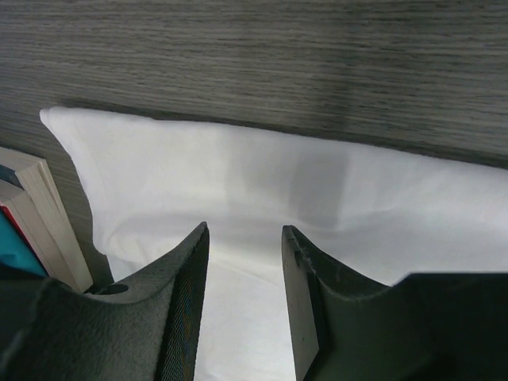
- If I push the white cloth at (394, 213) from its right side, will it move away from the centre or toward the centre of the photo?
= toward the centre
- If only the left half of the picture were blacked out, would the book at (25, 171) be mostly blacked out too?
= yes
